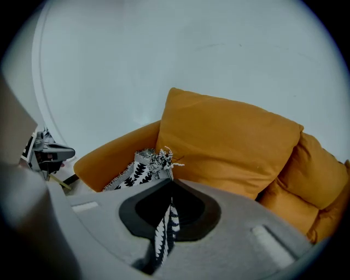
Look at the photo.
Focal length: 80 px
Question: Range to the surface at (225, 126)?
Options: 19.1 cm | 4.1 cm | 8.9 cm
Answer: 19.1 cm

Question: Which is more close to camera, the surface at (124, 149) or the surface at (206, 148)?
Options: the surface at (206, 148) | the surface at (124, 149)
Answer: the surface at (206, 148)

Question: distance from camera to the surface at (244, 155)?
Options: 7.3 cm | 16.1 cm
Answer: 16.1 cm

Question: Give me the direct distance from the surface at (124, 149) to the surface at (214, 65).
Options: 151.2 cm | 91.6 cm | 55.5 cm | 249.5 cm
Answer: 55.5 cm

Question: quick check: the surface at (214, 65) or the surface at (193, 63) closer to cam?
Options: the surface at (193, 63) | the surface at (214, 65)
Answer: the surface at (214, 65)

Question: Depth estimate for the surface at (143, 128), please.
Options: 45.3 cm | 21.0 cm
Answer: 45.3 cm

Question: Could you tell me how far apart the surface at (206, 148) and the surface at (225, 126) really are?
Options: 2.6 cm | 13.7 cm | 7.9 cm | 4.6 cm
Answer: 7.9 cm

